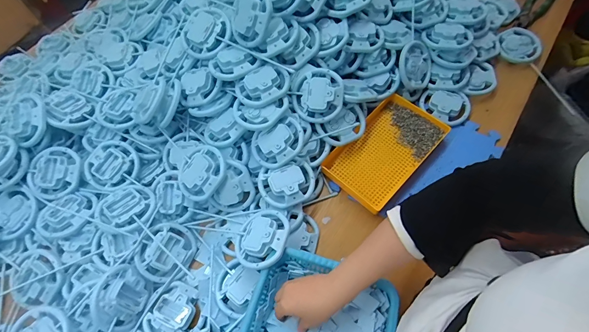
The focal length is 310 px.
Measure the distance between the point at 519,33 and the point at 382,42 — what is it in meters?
0.308

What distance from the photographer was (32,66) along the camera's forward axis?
0.789 m

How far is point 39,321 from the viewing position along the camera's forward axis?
50.6cm

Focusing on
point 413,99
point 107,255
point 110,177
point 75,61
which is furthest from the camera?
point 75,61

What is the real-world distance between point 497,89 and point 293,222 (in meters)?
0.524

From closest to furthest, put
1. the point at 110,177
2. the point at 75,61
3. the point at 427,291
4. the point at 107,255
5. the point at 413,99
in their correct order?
1. the point at 427,291
2. the point at 107,255
3. the point at 110,177
4. the point at 413,99
5. the point at 75,61

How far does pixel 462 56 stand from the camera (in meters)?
0.635

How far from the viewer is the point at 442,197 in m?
0.410

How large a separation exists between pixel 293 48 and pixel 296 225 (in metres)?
0.340

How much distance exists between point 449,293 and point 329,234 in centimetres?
26.5

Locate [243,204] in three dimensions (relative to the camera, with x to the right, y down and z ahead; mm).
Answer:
(-100, 76, 609)

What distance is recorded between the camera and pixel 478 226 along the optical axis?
1.378ft

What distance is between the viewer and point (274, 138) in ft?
1.886

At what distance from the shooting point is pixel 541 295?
20.9 centimetres

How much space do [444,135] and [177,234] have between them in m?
0.567

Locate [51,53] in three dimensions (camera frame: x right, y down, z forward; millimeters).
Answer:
(-644, -298, 821)

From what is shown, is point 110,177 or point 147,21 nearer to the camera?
point 110,177

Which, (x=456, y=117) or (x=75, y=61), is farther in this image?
(x=75, y=61)

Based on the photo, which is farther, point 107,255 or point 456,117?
point 456,117

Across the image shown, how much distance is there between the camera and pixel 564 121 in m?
0.882

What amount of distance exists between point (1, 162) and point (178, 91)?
13.52 inches

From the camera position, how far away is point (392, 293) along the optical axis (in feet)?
1.575

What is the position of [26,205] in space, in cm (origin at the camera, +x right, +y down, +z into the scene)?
(-53.2, 7.9, 61.4)
